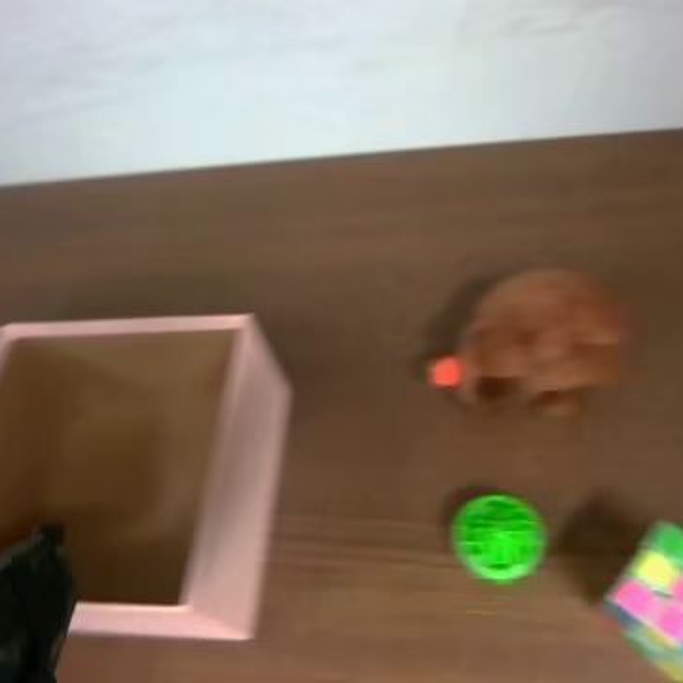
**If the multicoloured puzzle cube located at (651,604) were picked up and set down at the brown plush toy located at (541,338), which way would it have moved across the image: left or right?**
left

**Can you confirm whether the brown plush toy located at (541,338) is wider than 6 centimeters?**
Yes

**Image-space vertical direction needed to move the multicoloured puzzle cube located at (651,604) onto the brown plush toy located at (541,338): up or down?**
up

